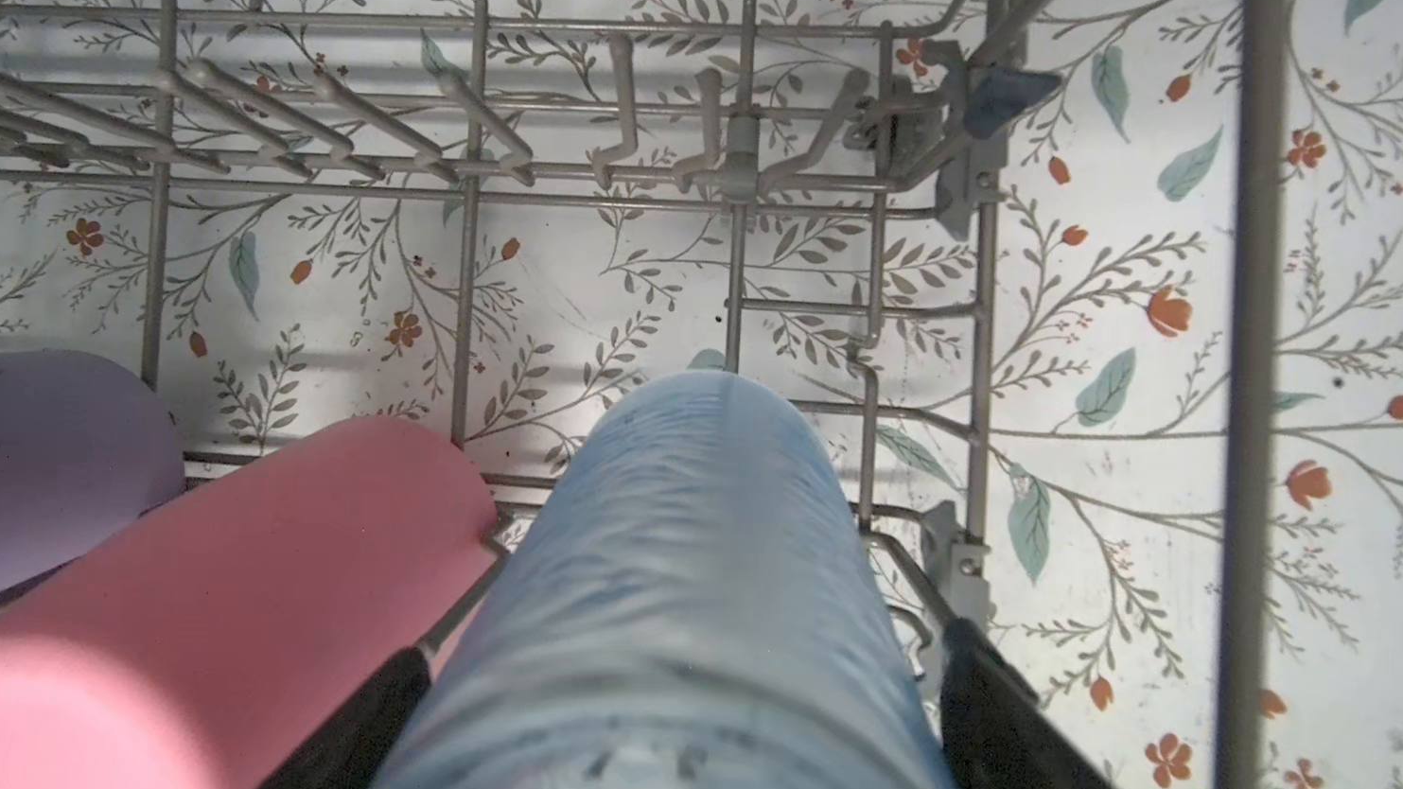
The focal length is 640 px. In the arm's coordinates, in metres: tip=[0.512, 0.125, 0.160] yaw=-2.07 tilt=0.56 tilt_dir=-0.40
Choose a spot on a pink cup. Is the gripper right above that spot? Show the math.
Pink cup: pixel (101, 722)
Spot straight below the gripper: (707, 497)
Error right in the image ~ -0.090 m
Error up in the image ~ -0.007 m
Image right, in the arm's axes = (cos(yaw), sin(yaw)) = (cos(-2.07), sin(-2.07)) = (-0.479, -0.878)
Image up, in the arm's axes = (-sin(yaw), cos(yaw)) = (0.878, -0.479)
Move = error right * image right + error up * image up = -0.090 * (-0.479, -0.878) + (-0.007) * (0.878, -0.479) = (0.037, 0.082) m
Target = tip + move = (0.512, 0.125) + (0.037, 0.082) = (0.549, 0.207) m
Distance to move = sqrt(0.037**2 + 0.082**2) = 0.090 m
Lined up (within 0.02 m)? 0.090 >= 0.02, so no
